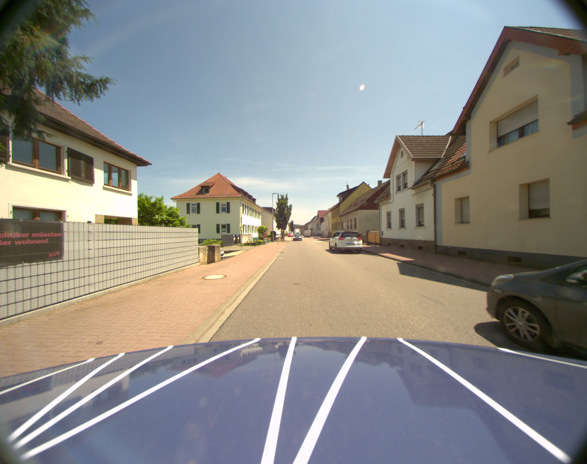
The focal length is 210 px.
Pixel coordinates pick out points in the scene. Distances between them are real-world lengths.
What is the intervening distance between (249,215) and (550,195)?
38.1 m

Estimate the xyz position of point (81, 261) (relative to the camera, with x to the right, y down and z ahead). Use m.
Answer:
(-4.73, 0.61, 4.57)

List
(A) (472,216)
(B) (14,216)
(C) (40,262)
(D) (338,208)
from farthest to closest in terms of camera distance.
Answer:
(D) (338,208), (A) (472,216), (B) (14,216), (C) (40,262)

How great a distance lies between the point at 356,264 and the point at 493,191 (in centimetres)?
643

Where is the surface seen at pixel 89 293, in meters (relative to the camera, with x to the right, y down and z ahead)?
(-4.72, 1.37, 4.75)

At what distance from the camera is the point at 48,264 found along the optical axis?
3966 mm

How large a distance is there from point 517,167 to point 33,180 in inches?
711

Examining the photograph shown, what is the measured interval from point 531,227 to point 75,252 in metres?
13.5

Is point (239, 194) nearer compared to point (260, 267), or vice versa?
point (260, 267)

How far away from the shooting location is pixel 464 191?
33.4 feet

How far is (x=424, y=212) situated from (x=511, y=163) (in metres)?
5.76

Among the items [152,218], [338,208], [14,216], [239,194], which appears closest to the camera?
[14,216]

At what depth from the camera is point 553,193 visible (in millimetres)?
6636

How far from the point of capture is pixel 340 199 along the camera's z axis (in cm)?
4234

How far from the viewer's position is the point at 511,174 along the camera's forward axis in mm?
7955

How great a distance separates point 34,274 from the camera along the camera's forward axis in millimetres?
3775

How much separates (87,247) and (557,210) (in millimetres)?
13262

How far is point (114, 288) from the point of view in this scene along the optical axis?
537 centimetres

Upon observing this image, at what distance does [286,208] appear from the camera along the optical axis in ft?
114

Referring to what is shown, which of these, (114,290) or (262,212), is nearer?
(114,290)

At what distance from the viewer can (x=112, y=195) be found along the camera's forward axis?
1093 centimetres

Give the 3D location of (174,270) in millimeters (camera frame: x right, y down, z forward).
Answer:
(-4635, 1395, 7962)

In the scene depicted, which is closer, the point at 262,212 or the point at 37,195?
the point at 37,195
